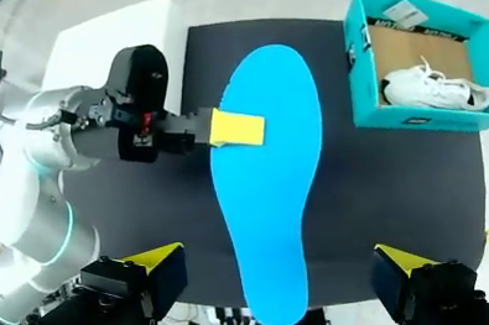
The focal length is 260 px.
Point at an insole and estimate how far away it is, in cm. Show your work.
Location: (263, 181)
Edges: (213, 181), (308, 189)
Size in the image = sqrt((308 - 213)^2 + (189 - 181)^2) = 95 px
Real size ≈ 7.8 cm
Depth = focal length * real size / size in the image = 260 * 7.8 / 95 = 21.3 cm
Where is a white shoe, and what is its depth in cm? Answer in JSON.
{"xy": [417, 87], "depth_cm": 51.5}
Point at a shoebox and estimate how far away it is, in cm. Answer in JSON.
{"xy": [395, 29], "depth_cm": 60.2}
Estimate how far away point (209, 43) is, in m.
0.610
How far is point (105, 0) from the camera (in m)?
1.538
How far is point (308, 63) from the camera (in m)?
0.600
